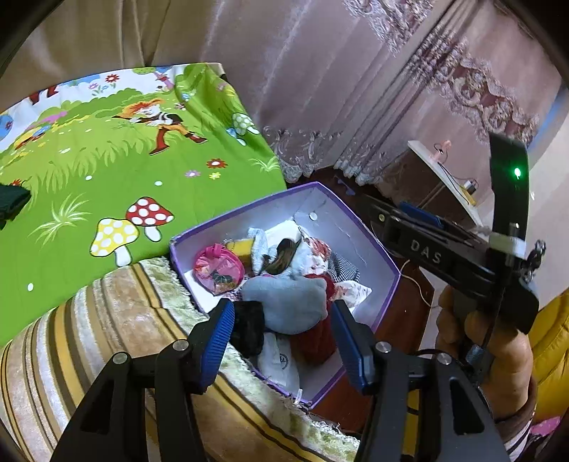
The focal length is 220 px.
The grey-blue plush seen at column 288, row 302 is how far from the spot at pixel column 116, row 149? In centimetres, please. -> 36.9 cm.
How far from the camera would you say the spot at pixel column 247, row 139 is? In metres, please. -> 0.395 m.
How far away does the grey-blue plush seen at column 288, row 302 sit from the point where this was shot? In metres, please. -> 0.262 m.
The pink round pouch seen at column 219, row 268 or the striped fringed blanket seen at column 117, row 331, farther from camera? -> The pink round pouch.
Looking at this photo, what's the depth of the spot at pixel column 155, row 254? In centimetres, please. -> 21.9 cm.
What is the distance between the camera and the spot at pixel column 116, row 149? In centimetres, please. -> 26.7 cm.
